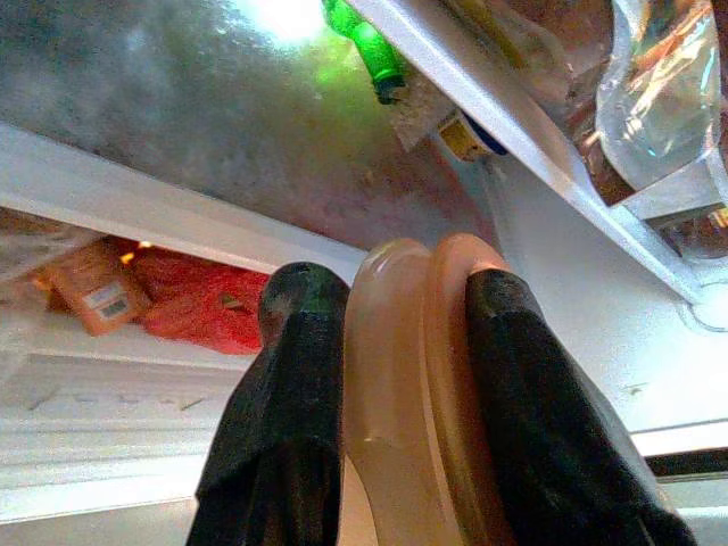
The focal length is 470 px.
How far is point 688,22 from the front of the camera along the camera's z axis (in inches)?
5.55

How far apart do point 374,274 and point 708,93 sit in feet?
0.50

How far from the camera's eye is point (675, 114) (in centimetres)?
16.1

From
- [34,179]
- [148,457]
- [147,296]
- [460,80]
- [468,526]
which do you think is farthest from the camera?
[148,457]

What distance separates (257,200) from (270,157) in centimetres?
4.1

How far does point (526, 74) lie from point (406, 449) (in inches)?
5.07

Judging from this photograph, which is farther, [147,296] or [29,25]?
[147,296]

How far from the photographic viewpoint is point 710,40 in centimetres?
15.1

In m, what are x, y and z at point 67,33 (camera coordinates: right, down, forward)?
(-0.161, -0.127, 0.241)

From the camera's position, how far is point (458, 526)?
2.32 inches

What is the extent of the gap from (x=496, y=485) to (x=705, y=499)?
48.6 centimetres

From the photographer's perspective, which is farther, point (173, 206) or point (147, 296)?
point (147, 296)

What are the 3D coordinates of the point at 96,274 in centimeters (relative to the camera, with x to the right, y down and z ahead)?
(-21.6, 0.2, 35.8)

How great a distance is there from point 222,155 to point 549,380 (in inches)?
10.50

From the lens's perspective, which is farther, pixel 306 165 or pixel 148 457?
pixel 148 457

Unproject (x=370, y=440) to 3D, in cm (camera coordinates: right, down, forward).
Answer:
(0.0, 2.6, 7.1)

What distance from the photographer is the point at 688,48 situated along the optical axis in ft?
0.48

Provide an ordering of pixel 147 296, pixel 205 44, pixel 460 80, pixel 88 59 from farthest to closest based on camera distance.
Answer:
pixel 147 296, pixel 205 44, pixel 88 59, pixel 460 80

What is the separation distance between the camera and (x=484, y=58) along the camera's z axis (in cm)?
14.3

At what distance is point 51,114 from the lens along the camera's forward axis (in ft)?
0.72

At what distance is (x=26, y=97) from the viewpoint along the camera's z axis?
0.703ft

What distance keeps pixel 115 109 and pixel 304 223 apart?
12.7 cm

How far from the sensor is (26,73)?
8.59 inches
